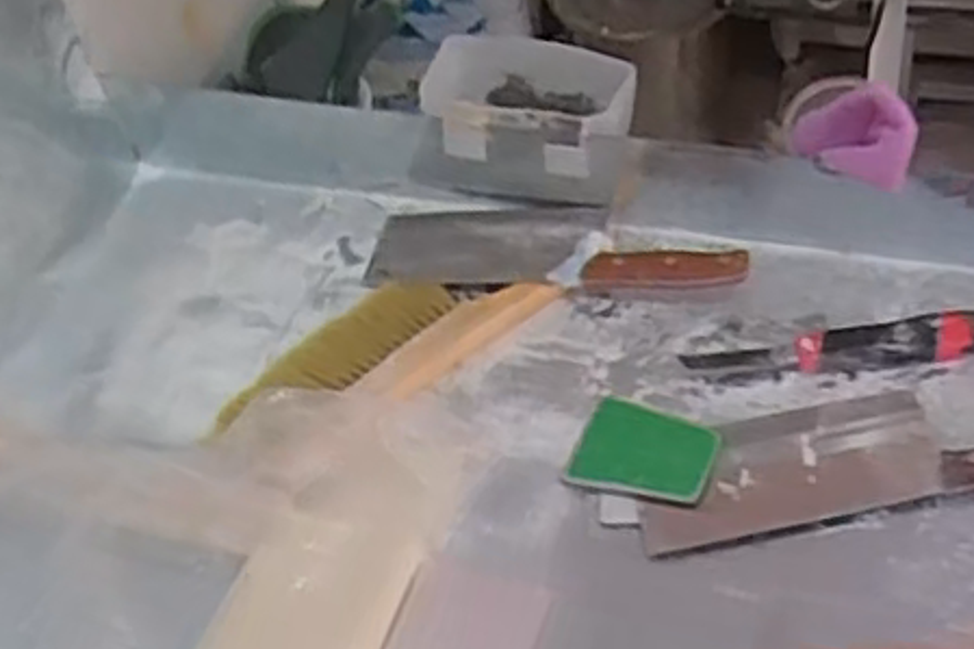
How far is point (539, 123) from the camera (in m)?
0.924
